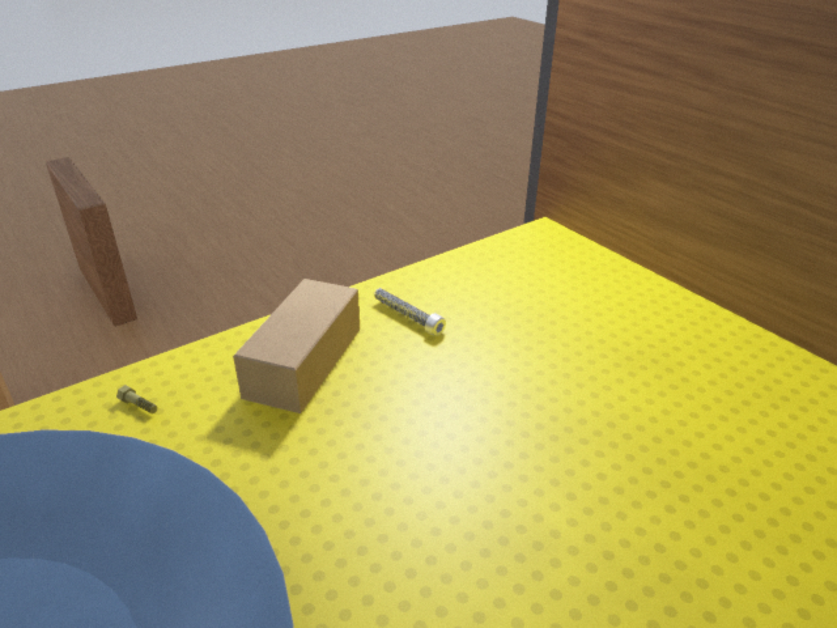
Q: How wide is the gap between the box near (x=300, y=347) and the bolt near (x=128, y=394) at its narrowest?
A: 4.1cm
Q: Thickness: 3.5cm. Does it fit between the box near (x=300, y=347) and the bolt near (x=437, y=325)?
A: nope
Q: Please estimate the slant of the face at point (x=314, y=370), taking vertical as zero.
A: 0 degrees
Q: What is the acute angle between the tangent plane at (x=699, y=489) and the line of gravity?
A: 90 degrees
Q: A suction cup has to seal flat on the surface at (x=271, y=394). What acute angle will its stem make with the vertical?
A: 90 degrees
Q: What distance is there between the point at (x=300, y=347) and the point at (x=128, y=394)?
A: 9.2cm
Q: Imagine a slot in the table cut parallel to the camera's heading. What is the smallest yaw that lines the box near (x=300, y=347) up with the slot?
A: 18 degrees
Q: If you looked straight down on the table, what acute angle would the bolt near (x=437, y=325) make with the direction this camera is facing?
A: 46 degrees
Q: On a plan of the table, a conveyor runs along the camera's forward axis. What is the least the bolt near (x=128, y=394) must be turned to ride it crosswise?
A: 32 degrees
